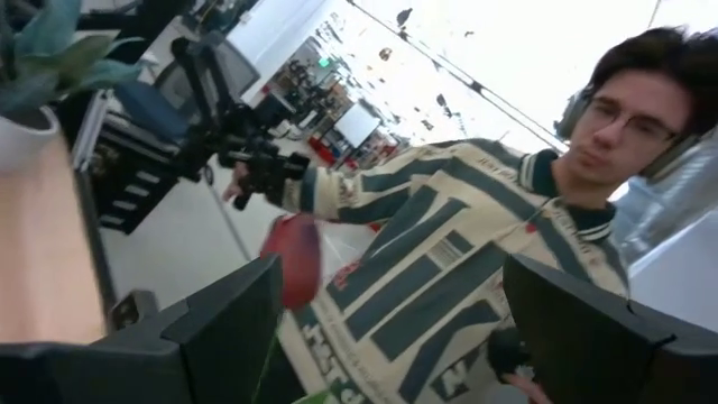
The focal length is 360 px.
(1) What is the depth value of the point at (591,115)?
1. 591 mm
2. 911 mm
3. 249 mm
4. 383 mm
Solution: 1
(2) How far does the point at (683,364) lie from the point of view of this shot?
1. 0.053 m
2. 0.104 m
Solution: 1
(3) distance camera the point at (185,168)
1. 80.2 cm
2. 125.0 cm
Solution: 1
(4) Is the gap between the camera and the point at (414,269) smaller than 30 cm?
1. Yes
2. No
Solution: 2
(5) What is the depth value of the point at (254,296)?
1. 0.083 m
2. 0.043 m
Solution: 1
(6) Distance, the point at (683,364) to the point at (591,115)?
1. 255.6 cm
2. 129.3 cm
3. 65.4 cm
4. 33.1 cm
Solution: 3
